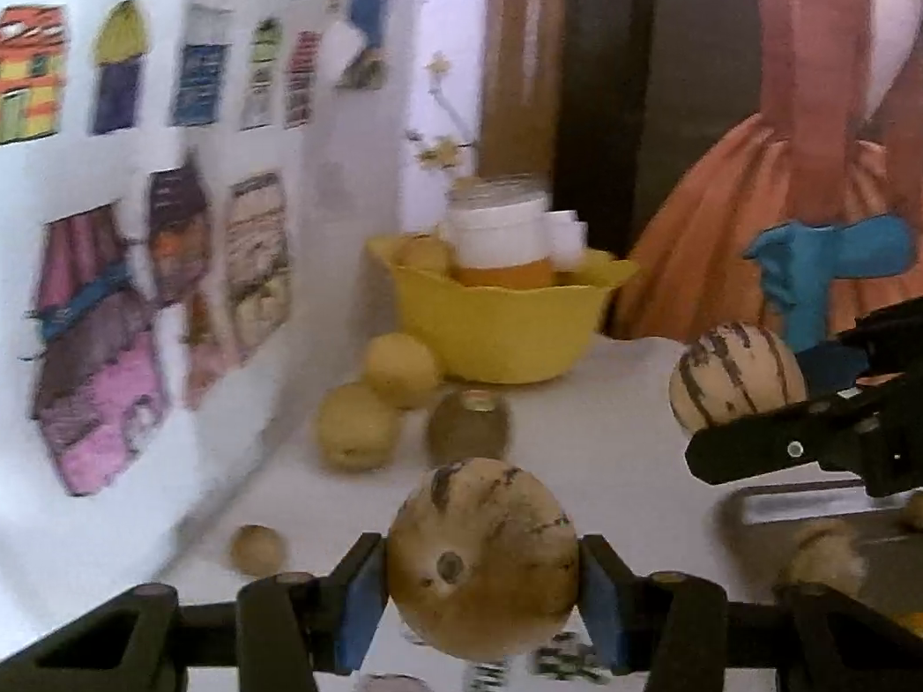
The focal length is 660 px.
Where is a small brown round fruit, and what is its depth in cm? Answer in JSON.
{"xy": [482, 546], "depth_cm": 13.9}
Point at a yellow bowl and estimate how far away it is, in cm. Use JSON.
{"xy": [492, 335], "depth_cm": 49.1}
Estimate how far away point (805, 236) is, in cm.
78.4
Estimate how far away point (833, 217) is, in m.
0.76
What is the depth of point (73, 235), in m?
0.20
